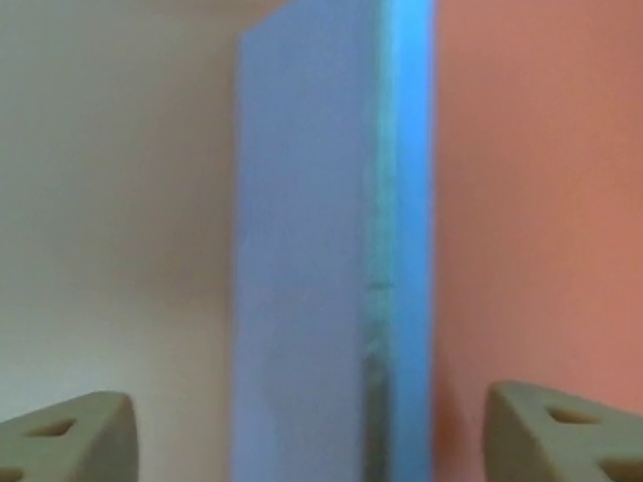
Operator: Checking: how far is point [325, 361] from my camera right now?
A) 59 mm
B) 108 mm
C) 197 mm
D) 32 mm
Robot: B) 108 mm
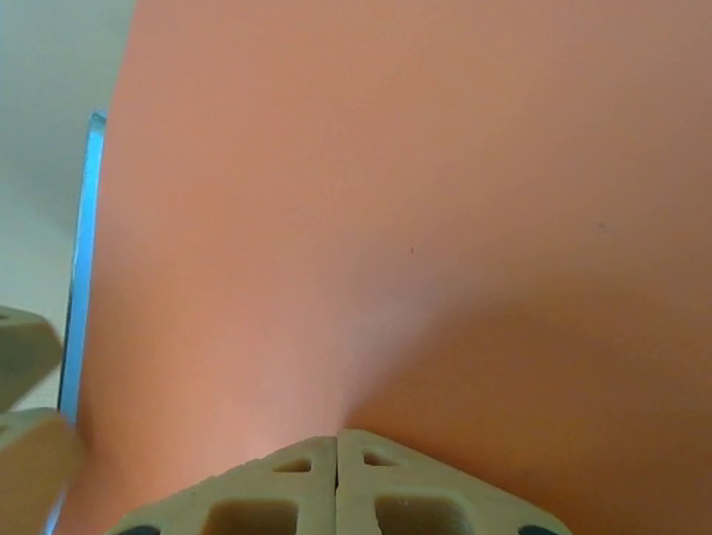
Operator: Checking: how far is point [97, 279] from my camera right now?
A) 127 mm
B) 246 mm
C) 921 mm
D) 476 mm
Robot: A) 127 mm
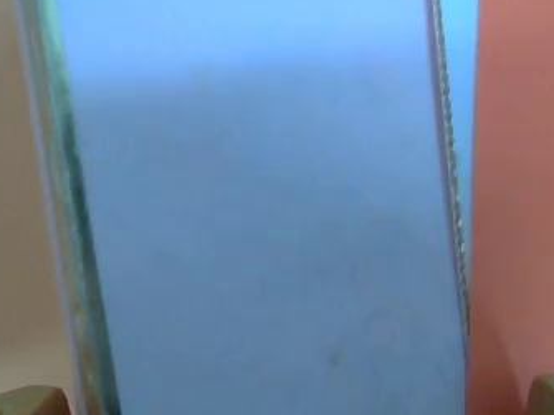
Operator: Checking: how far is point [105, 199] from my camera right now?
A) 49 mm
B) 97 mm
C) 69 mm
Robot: C) 69 mm
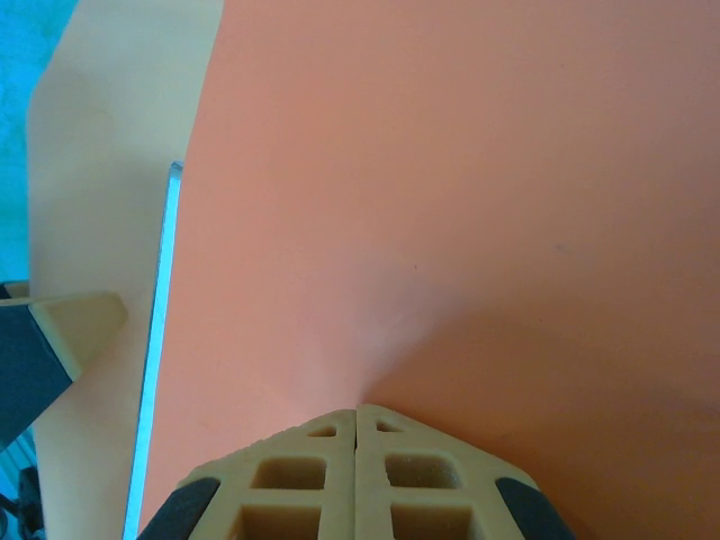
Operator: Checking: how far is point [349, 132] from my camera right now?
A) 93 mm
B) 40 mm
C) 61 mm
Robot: A) 93 mm
